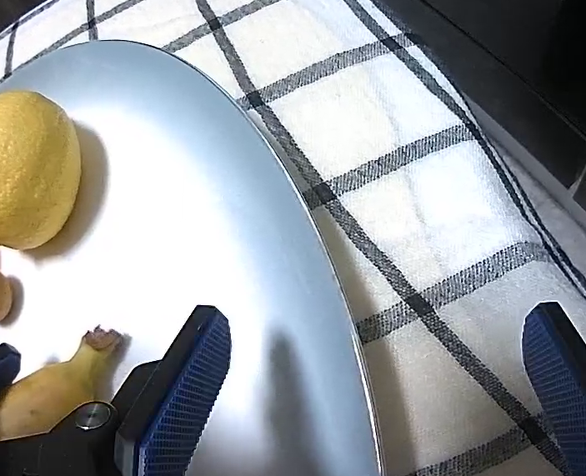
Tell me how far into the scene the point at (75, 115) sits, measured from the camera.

About 21.6 cm.

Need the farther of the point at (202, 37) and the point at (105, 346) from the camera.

The point at (202, 37).

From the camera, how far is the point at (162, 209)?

About 18.9 cm.

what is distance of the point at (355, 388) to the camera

About 13.0 cm.

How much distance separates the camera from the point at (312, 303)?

About 14.5 cm.

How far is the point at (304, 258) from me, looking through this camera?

About 14.8 cm.

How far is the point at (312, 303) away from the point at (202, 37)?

About 14.6 cm.

